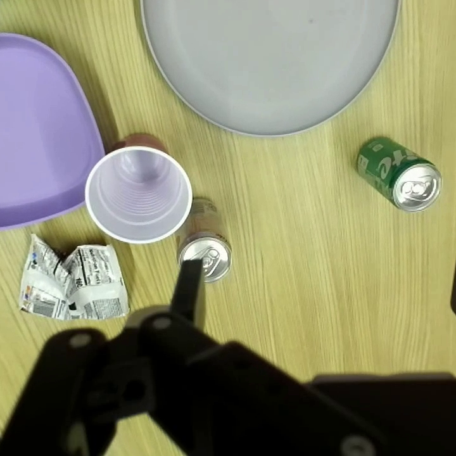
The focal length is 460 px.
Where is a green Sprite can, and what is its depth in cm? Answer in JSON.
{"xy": [403, 175], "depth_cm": 46.6}
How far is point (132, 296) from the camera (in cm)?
58.6
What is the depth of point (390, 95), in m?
0.538
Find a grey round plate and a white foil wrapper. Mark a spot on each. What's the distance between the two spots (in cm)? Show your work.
Grey round plate: pixel (267, 62), depth ≈ 49.5 cm
White foil wrapper: pixel (73, 290), depth ≈ 52.9 cm
Offset across the image ≈ 33.2 cm
Depth offset = 52.9 − 49.5 = 3.4 cm
Distance = √(offset across the image² + depth offset²) = √(33.2² + 3.4²) = 33.4 cm
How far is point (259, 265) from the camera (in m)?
0.601
